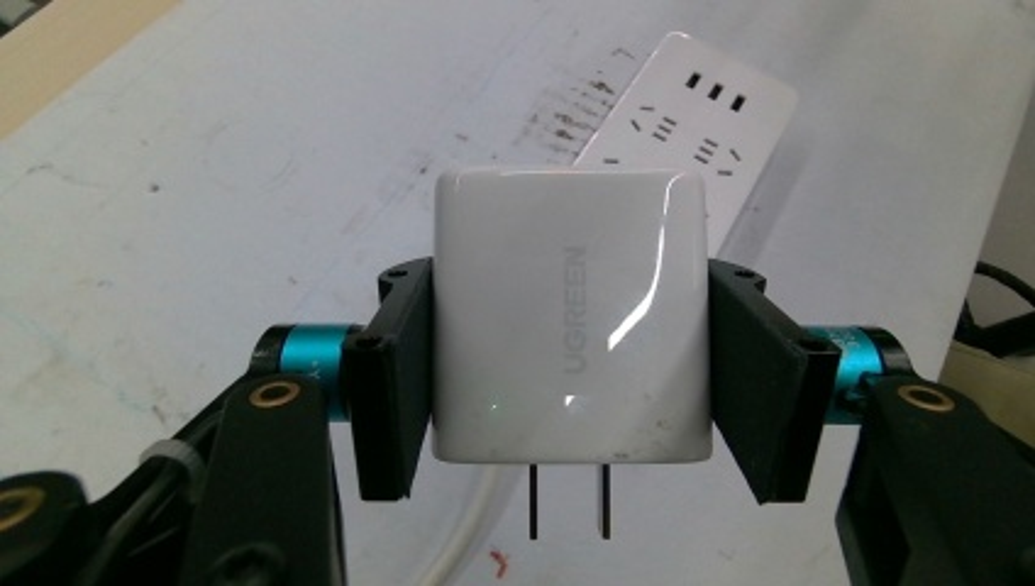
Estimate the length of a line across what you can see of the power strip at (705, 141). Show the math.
Physical span: about 8.5 cm
Edge pixels: (628, 90), (758, 176)
Apparent span = sqrt((758 - 628)^2 + (176 - 90)^2) = 156 px
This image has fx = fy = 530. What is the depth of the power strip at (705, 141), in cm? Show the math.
Distance from the camera = focal length * physical span / apparent span = 530 * 8.5 / 156 = 28.9 cm
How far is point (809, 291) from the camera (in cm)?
28.7
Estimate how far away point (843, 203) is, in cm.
30.9
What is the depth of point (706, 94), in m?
0.298
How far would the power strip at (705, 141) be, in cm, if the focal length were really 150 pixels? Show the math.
Distance from the camera = focal length * physical span / apparent span = 150 * 8.5 / 156 = 8.2 cm
